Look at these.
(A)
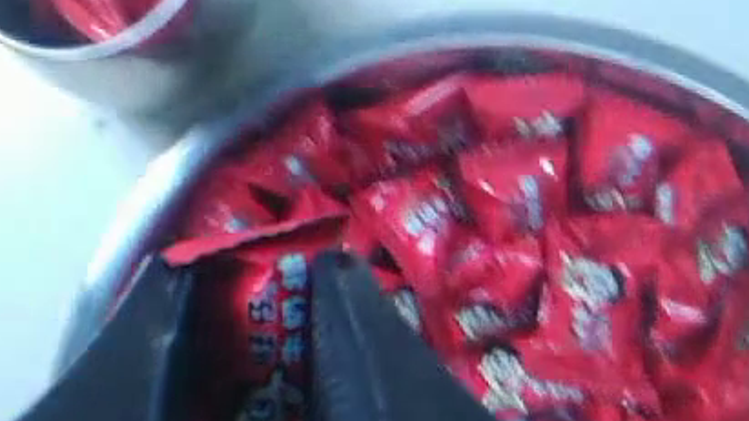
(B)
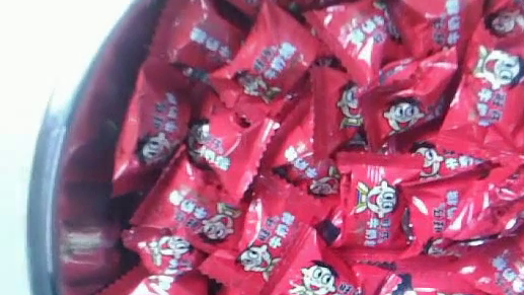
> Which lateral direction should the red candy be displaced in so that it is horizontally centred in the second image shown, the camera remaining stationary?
right
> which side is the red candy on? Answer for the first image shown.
right
